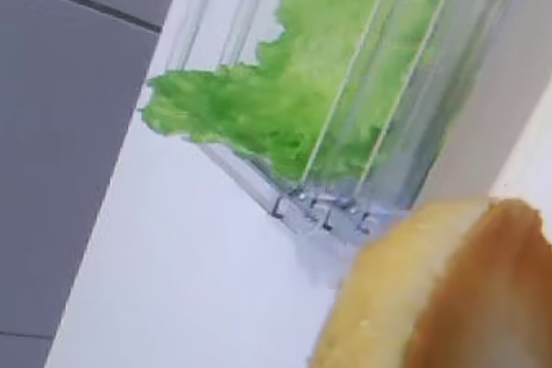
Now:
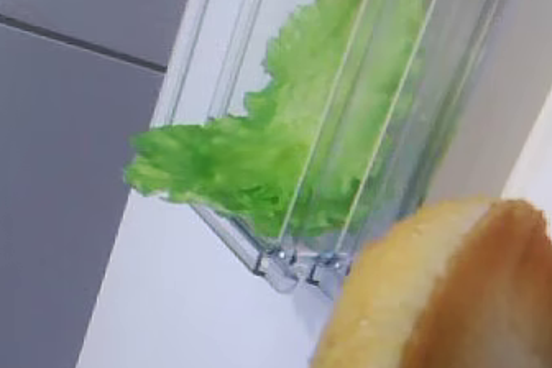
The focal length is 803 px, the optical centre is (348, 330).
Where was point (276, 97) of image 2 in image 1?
[289, 48]
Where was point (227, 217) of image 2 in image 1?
[247, 159]
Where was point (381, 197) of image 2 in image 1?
[400, 147]
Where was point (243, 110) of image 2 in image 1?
[255, 60]
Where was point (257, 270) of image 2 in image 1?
[274, 212]
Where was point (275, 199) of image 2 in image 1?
[295, 143]
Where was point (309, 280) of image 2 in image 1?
[325, 225]
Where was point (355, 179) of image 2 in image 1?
[375, 127]
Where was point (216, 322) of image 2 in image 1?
[214, 275]
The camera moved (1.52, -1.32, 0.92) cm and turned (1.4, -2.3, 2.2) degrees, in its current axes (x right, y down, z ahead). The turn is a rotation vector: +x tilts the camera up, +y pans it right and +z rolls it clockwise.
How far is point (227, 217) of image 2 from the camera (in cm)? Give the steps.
In image 1: (247, 159)
Lens distortion: small
Corrected for the turn = (247, 159) rotated by (-1.4, 2.3, -2.2) degrees = (274, 183)
Parallax in x = 274 - 227 = 47 px
Pixels from centre = 274 - 348 = -74 px
Depth = (focal length * move right - pixels from centre * move ahead) / parallax = (803 * 1.52 - (-74) * 0.92) / 47 = (1220.56 - (-68.08)) / 47 = 1288.64 / 47 = 27.4 cm
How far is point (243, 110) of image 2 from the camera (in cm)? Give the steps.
In image 1: (255, 60)
Lens distortion: small
Corrected for the turn = (255, 60) rotated by (-1.4, 2.3, -2.2) degrees = (278, 86)
Parallax in x = 278 - 243 = 35 px
Pixels from centre = 278 - 348 = -70 px
Depth = (focal length * move right - pixels from centre * move ahead) / parallax = (803 * 1.52 - (-70) * 0.92) / 35 = (1220.56 - (-64.4)) / 35 = 1284.96 / 35 = 36.7 cm
